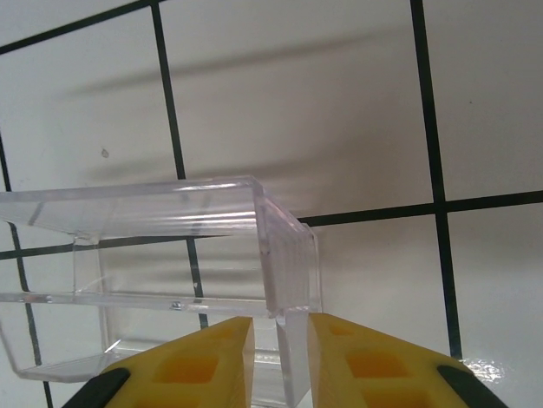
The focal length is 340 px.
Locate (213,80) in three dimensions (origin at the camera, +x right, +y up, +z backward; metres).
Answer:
(-0.023, 0.050, -0.139)

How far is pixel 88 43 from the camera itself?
0.503ft

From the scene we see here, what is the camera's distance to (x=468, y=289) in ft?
0.395

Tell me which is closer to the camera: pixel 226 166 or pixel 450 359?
pixel 450 359

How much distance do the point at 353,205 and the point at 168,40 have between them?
10.2 centimetres

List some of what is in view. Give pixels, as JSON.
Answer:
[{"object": "clear tray", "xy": [168, 247]}]

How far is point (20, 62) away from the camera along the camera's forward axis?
0.539 ft

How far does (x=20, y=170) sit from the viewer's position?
0.170 meters

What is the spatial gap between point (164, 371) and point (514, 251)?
0.381 ft

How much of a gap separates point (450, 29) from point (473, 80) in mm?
19

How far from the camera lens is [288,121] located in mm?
132

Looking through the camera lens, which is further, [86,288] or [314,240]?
[86,288]

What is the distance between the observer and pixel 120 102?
152 millimetres

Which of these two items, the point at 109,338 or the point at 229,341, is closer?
the point at 229,341

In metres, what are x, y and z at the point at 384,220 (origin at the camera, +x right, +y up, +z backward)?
(0.042, -0.006, -0.126)

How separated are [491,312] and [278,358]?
0.082 metres

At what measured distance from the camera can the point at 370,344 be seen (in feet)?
0.234

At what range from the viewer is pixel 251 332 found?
8.5 cm
